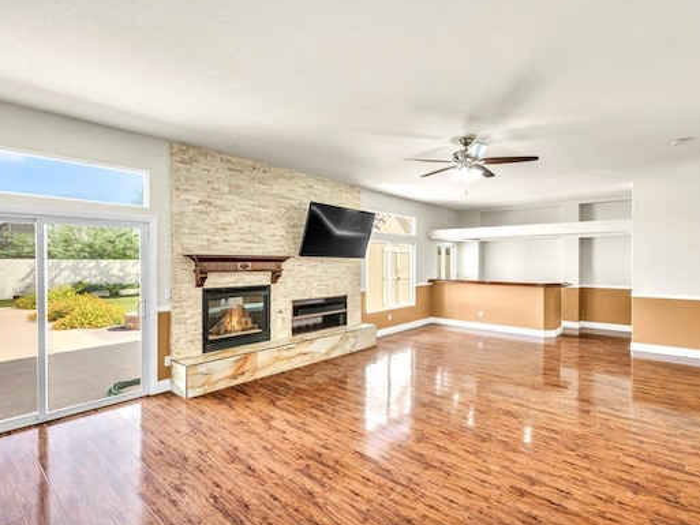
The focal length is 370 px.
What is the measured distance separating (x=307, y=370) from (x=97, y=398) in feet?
8.21

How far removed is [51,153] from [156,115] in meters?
1.08

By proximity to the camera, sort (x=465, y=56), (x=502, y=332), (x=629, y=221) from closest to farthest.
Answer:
(x=465, y=56) → (x=629, y=221) → (x=502, y=332)

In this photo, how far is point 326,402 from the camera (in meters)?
4.16

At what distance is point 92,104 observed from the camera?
341cm

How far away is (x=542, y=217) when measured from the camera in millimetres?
9196

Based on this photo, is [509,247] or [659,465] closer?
[659,465]

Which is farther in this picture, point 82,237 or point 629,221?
point 629,221

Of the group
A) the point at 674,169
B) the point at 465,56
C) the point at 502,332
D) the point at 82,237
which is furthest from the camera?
the point at 502,332

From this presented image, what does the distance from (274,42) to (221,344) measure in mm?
3843

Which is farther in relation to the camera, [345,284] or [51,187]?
[345,284]

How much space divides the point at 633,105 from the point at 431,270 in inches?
248

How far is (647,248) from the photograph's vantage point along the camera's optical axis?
6006mm

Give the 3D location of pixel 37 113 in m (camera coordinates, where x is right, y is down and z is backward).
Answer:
(-2.94, -1.40, -3.61)

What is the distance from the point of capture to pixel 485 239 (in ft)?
29.2

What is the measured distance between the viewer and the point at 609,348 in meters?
6.53

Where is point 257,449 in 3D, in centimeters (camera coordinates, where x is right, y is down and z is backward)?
(-77, 157, -315)

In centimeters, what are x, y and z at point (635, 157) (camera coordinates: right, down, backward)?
(373, -137, -476)

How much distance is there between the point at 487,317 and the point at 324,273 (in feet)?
13.7

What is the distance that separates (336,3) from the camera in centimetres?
199

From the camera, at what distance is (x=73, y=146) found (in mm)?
3812

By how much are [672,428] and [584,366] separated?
2171 millimetres

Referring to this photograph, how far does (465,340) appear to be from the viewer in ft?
24.0
